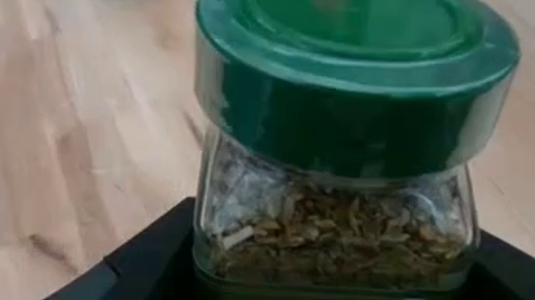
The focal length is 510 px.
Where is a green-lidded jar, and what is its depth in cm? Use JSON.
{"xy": [356, 59], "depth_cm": 6.0}
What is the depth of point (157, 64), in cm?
27.8
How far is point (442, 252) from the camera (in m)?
0.070
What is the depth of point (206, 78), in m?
0.066
